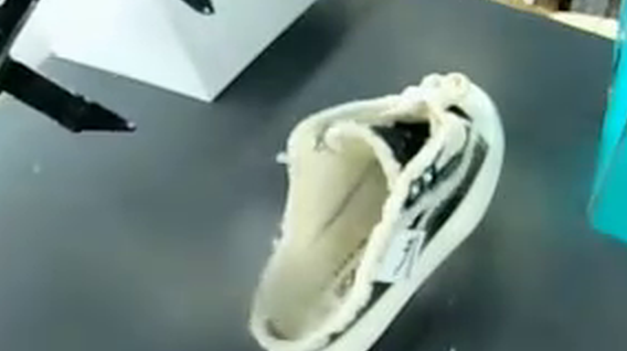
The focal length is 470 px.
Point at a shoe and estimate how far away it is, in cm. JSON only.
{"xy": [394, 177], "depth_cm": 25.4}
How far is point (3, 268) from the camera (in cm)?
44.6
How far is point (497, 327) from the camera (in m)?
0.277
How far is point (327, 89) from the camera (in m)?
0.455
